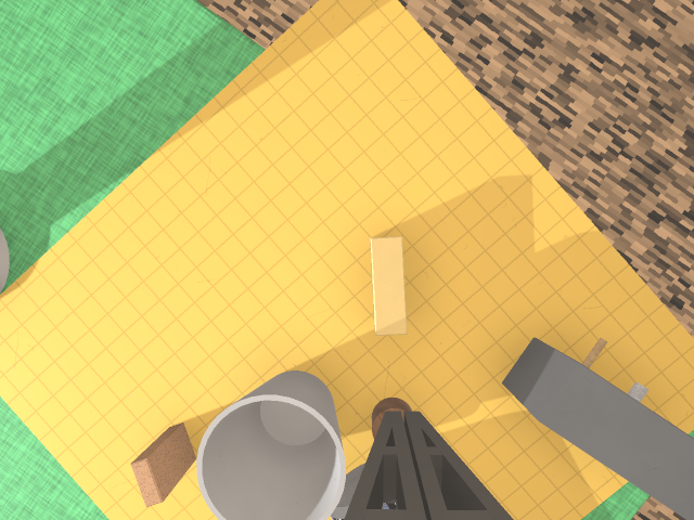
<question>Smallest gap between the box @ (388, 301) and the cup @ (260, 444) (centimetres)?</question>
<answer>5.0 cm</answer>
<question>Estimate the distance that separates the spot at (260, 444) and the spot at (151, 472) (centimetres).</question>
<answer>6.9 cm</answer>
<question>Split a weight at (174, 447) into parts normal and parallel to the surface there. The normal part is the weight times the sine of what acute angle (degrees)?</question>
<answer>0°</answer>
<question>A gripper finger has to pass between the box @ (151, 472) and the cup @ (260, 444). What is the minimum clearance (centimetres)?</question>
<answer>4.5 cm</answer>
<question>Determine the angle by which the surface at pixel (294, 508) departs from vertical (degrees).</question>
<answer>8°</answer>
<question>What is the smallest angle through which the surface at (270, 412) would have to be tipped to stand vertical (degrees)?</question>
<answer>90°</answer>
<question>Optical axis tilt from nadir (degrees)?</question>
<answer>3°</answer>
